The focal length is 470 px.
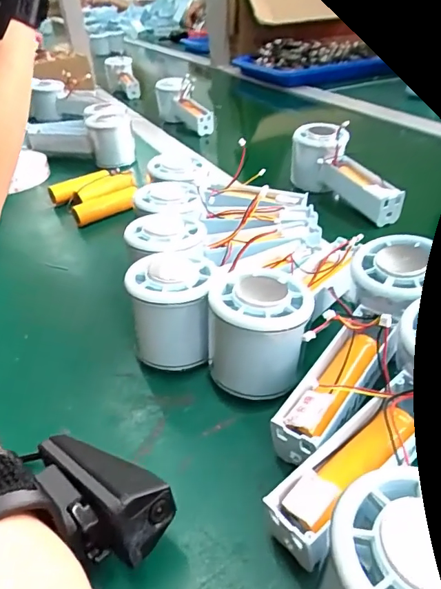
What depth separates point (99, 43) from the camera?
153.7 cm

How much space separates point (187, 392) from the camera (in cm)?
28.3

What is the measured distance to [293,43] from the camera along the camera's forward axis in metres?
1.074

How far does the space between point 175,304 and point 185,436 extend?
0.241 feet

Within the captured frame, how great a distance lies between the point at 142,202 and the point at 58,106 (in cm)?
55.8

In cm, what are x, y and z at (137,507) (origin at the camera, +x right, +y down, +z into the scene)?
(-3.2, 8.3, 18.3)

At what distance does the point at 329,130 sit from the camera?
0.496 metres

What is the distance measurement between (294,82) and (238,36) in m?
0.494

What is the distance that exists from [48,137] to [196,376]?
1.589ft

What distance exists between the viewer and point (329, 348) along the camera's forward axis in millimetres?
257

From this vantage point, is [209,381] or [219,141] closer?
[209,381]

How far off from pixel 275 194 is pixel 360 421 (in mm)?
257

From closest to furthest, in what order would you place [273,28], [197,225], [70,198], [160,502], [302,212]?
[160,502], [197,225], [302,212], [70,198], [273,28]

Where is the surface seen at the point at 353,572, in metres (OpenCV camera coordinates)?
(0.040, 0.082, 0.139)

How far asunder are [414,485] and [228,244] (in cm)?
22.0

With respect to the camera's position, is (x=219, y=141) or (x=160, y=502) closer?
(x=160, y=502)

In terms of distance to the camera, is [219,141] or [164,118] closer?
[164,118]

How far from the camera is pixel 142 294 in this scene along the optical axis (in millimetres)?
267

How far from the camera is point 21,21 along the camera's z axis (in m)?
0.421

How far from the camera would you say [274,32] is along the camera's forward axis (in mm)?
1069

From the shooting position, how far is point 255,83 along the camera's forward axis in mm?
1015

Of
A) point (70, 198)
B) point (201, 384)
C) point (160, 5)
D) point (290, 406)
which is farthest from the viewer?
point (160, 5)

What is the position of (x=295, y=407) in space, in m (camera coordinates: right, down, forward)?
(0.037, 0.056, 0.231)
